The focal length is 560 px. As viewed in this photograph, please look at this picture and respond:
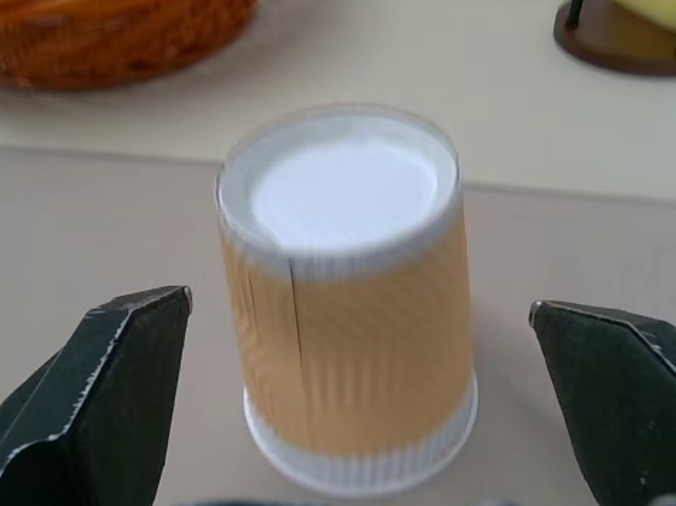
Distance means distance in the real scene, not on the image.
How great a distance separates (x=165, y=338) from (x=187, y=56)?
30.1cm

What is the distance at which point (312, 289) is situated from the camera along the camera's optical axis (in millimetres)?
125

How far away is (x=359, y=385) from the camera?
0.459 feet

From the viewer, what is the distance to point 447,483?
156mm

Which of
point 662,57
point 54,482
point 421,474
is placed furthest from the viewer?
point 662,57

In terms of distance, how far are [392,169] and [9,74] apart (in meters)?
0.288

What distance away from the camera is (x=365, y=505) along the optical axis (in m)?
0.154

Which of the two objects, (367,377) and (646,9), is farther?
(646,9)

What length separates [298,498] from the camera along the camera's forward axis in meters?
0.156

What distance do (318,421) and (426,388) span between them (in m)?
0.030

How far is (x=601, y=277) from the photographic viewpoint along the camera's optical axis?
8.28 inches

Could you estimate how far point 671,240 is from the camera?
0.222 metres

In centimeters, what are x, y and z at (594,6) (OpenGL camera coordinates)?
(16.0, 15.4, -36.1)

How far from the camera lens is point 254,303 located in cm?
13.5

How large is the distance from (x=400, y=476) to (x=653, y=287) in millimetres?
119

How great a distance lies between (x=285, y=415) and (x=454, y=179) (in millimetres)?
77

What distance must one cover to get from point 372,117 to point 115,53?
0.720 feet

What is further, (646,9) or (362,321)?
(646,9)

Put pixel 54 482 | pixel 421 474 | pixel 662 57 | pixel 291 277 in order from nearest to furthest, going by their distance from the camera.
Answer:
pixel 54 482
pixel 291 277
pixel 421 474
pixel 662 57

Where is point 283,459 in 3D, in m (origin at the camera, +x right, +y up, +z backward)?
(-0.016, -0.062, -0.164)

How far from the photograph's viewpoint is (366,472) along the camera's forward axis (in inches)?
6.17

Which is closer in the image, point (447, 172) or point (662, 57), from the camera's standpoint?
point (447, 172)

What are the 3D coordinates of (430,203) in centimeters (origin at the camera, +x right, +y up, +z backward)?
(2.0, 1.1, -12.4)
